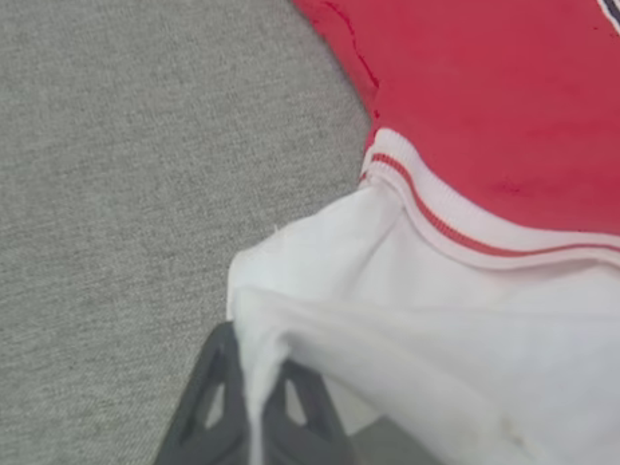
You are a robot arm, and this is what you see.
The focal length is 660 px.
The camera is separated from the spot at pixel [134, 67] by 22.1 cm.
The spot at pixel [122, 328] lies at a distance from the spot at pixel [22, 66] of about 11.1 cm.
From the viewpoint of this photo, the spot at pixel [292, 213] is 18.6 cm away.
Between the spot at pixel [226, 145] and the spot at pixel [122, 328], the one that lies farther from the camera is the spot at pixel [226, 145].
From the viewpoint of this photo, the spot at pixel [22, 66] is 22.3 cm away.
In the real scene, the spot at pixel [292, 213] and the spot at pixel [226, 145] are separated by 3.3 cm, point to point.
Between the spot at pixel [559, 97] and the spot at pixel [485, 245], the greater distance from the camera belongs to the spot at pixel [559, 97].
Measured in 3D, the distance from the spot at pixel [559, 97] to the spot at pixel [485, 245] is 6.7 cm.
